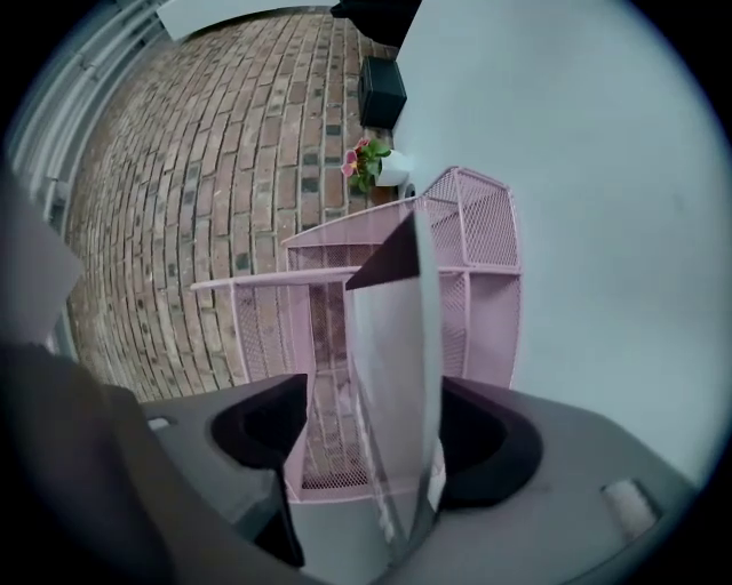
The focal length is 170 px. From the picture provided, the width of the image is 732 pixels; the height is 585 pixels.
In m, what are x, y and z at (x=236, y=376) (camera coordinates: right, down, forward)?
(-0.365, 0.237, 0.393)

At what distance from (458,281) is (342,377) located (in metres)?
0.427

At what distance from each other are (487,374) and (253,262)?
0.501 m

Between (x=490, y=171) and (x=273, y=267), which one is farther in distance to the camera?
(x=273, y=267)

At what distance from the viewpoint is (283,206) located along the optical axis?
14.83 inches

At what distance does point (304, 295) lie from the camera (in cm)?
40.4

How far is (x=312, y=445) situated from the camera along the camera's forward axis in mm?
462

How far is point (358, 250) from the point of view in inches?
16.60

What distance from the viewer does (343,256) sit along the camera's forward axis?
417 millimetres

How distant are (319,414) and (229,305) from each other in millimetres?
402

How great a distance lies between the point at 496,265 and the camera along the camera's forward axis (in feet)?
0.431

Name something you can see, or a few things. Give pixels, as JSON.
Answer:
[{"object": "notebook", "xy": [395, 366]}, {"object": "organizer", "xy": [485, 233]}]

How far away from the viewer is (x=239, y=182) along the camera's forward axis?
1.128ft

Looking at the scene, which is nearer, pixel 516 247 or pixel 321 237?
pixel 516 247

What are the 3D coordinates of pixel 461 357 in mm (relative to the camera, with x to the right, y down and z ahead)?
(78, 53, 127)

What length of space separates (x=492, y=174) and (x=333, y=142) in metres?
0.422

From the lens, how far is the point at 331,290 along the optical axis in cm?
41.6

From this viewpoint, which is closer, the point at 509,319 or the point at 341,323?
the point at 509,319
